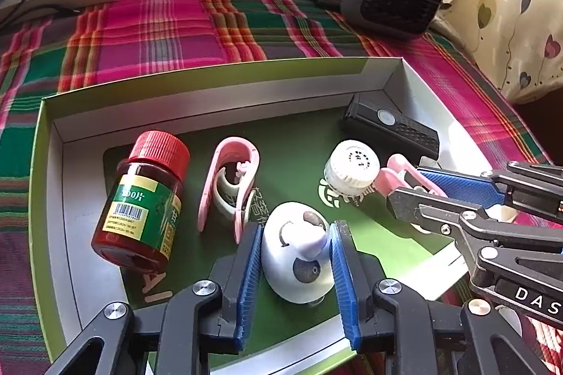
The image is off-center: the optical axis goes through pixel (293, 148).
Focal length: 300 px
Give me the signed offset of the round button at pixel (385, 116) from the camera along each of the axes x right, y down, z forward, in inches.

(2.2, -0.9, 7.0)

